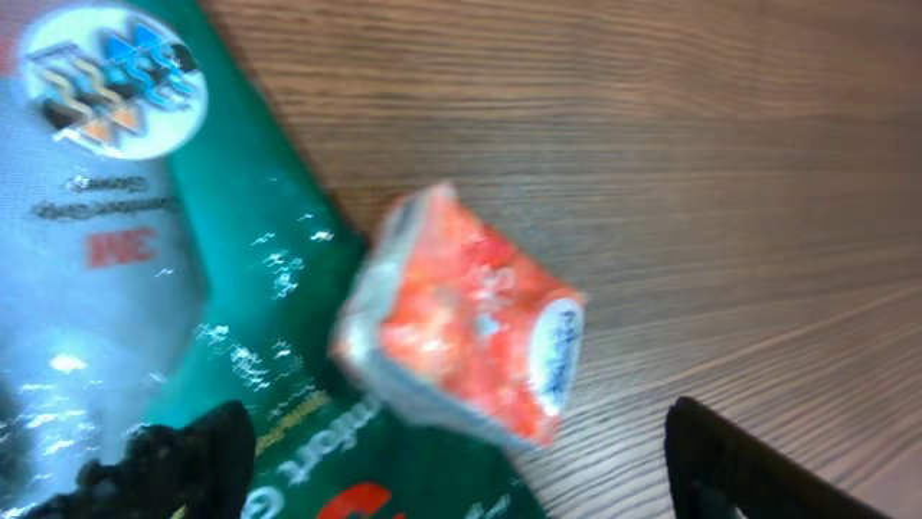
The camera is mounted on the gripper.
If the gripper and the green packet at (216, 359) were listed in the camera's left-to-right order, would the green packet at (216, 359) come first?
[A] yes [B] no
A
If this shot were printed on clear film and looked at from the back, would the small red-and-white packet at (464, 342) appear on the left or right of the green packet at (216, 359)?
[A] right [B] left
B
